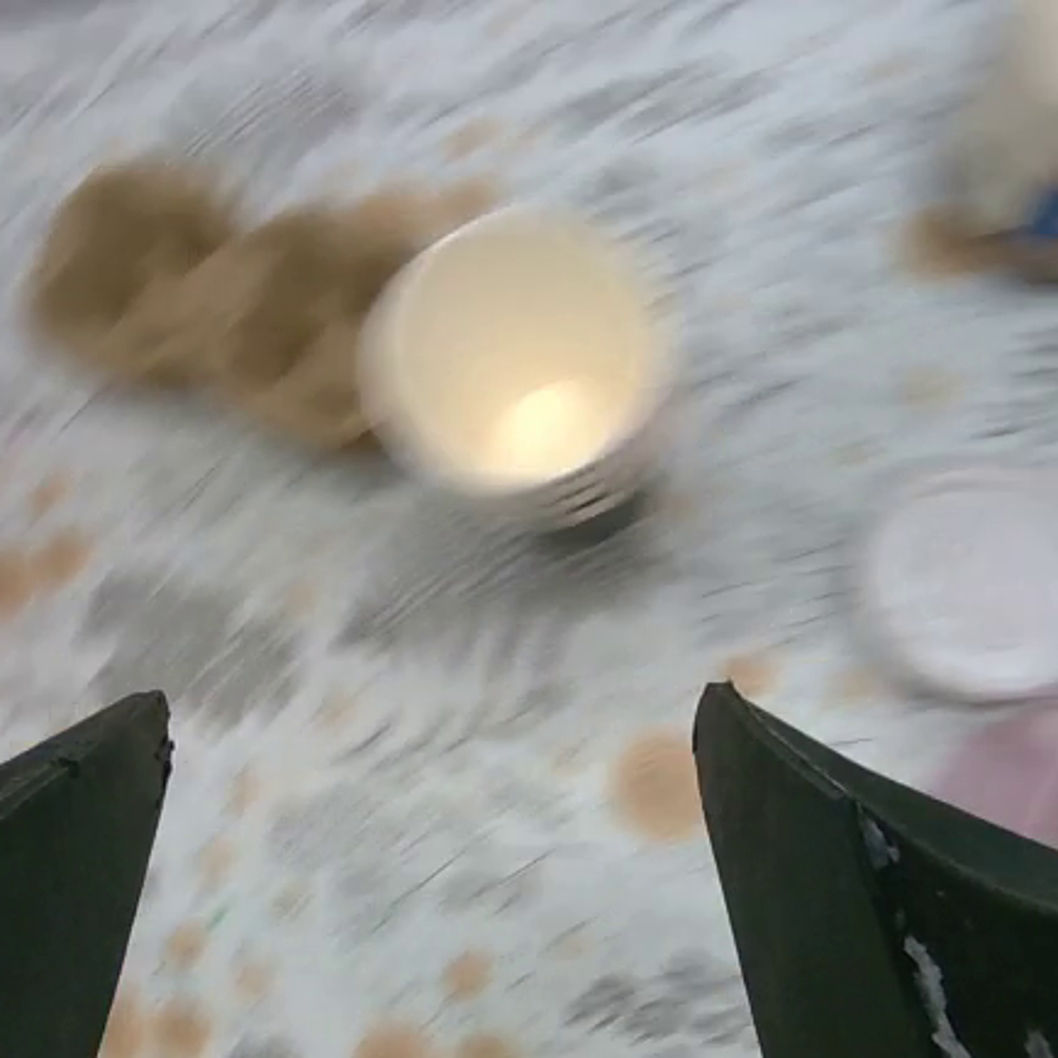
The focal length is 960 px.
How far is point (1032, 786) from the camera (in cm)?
27.4
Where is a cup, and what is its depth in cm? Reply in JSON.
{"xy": [513, 354], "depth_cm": 29.2}
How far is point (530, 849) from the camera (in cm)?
41.5
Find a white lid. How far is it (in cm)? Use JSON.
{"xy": [993, 566], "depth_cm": 35.4}
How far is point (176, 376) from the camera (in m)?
0.45
